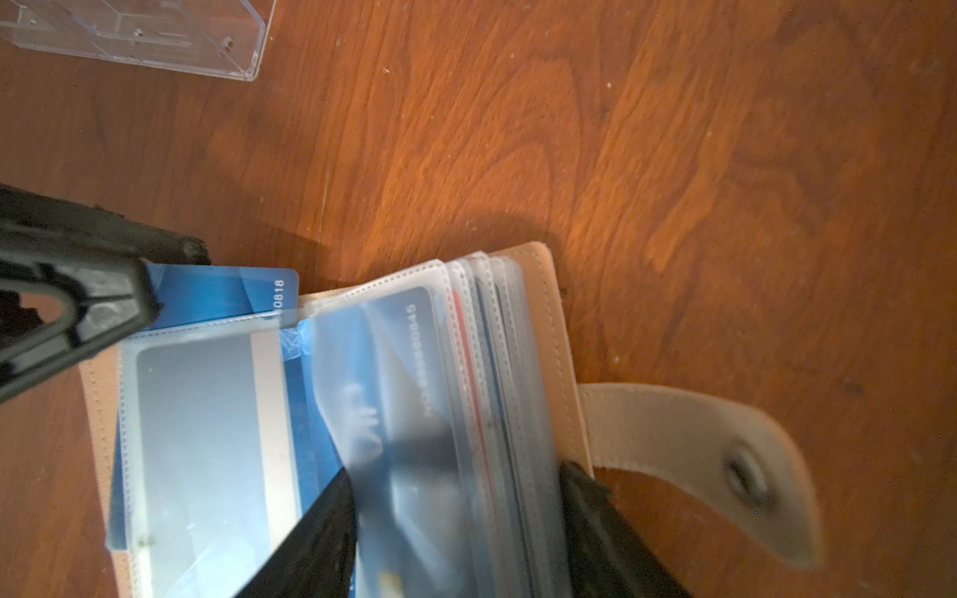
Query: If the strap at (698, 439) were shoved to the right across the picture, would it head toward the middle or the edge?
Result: The edge
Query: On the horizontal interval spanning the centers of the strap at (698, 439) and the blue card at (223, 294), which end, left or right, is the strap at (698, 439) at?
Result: Right
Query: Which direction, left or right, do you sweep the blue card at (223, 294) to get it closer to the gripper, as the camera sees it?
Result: Right
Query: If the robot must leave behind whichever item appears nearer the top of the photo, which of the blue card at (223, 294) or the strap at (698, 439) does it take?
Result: The strap
